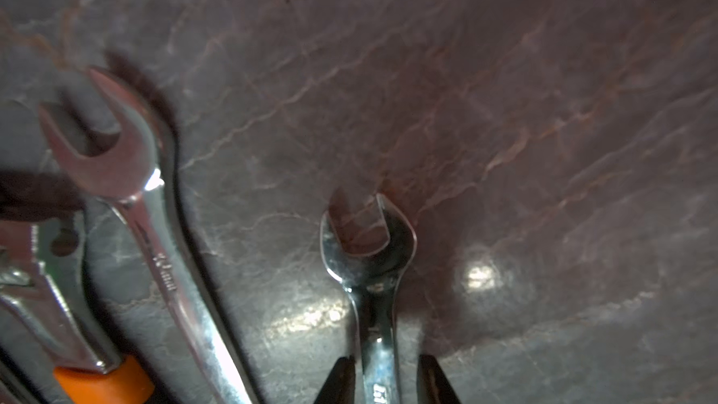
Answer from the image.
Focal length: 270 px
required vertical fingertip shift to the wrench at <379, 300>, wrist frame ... up: 24 millimetres
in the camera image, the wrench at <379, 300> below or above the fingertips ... above
